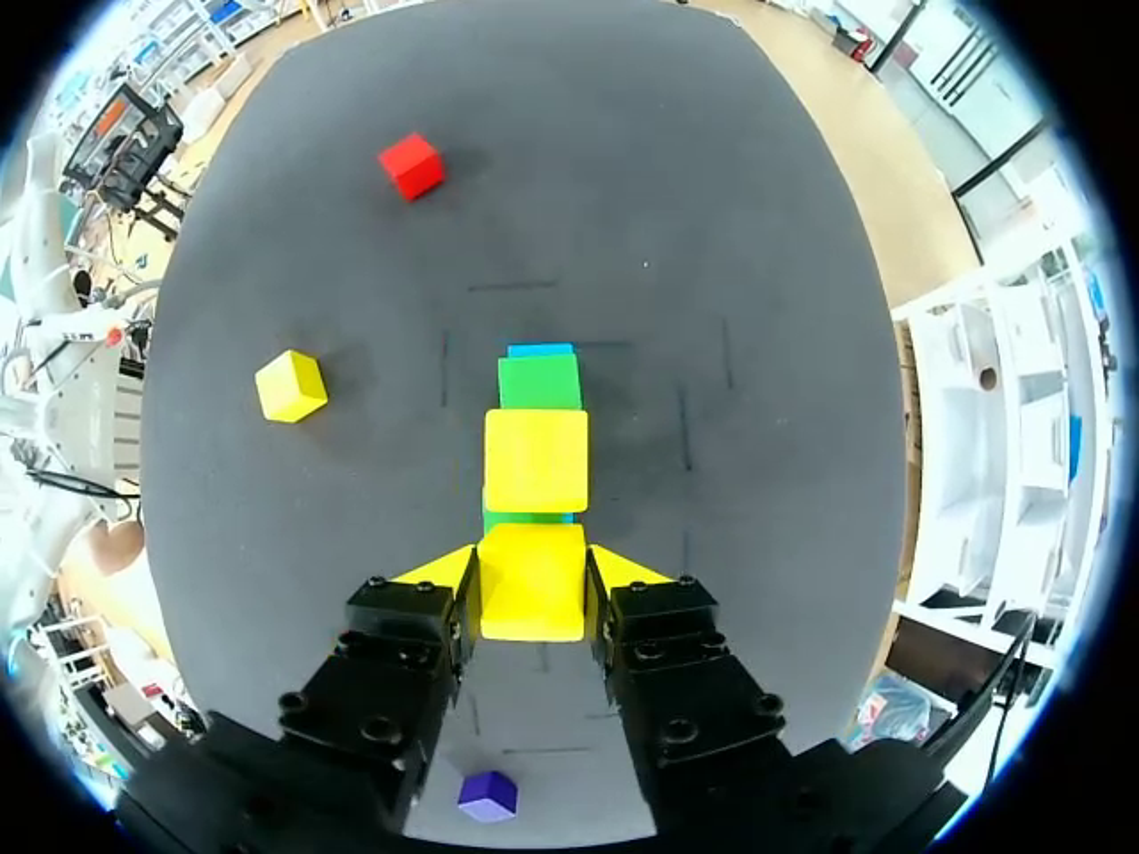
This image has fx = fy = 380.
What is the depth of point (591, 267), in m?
0.205
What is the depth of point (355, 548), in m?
0.190
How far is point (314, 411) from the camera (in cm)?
19.8
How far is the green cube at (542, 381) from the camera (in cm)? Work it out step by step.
Physical size ≈ 3.0 cm
Opposite edges: (499, 381), (579, 381)
Apparent size = 579 - 499 = 80 px
Depth = focal length × physical size / apparent size = 380 × 3.0 / 80 = 14.2 cm
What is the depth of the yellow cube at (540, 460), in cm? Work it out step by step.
Physical size ≈ 2.9 cm
Opposite edges: (484, 460), (586, 460)
Apparent size = 586 - 484 = 102 px
Depth = focal length × physical size / apparent size = 380 × 2.9 / 102 = 10.8 cm
